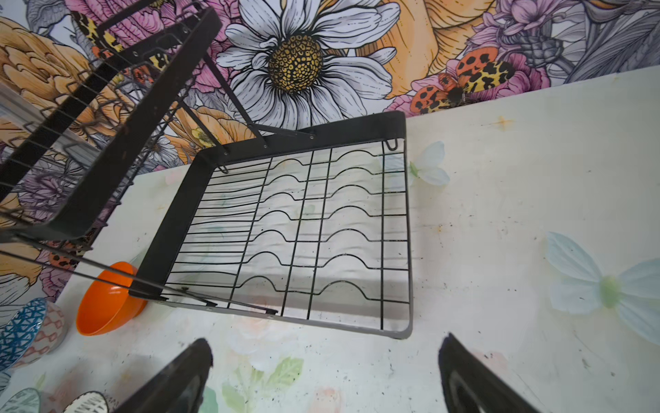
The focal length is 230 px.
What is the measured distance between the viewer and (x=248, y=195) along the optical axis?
1.515ft

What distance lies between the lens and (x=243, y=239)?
1.352 feet

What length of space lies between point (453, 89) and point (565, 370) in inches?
15.04

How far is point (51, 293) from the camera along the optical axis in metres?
0.55

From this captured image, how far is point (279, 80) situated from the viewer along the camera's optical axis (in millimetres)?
413

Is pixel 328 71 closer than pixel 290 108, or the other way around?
pixel 328 71

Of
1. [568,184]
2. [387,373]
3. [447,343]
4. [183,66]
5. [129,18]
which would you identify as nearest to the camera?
[447,343]

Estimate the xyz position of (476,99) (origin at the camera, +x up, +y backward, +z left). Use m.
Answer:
(0.196, -0.405, -0.270)

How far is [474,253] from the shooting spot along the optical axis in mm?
281

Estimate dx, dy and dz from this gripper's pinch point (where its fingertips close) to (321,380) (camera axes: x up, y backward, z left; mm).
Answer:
(-128, -179, 1)

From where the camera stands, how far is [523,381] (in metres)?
0.22

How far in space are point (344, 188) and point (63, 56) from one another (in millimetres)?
559

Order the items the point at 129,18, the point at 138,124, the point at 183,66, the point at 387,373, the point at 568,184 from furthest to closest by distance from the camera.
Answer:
the point at 129,18 → the point at 568,184 → the point at 387,373 → the point at 183,66 → the point at 138,124

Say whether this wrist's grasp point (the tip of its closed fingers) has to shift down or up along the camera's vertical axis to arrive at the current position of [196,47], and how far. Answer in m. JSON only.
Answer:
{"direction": "up", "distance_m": 0.208}

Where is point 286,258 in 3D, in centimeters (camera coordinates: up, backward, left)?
(-5.9, -36.2, 5.7)

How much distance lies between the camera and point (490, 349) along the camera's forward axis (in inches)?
9.27

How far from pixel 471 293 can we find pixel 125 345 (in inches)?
21.24

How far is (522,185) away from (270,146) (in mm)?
395

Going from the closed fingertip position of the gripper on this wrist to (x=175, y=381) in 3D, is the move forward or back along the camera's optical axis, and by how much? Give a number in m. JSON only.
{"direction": "back", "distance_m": 0.023}

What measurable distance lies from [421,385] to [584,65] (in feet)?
1.60

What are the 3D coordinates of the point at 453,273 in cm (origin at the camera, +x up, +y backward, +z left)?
(-6.2, -27.8, -15.7)

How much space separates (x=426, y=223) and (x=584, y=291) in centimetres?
16.1

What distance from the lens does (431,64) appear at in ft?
1.19

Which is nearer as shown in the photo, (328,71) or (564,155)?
(564,155)

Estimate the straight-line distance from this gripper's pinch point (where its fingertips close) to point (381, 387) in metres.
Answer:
0.21

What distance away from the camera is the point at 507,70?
0.36 meters

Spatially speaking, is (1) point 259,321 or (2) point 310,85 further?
(2) point 310,85
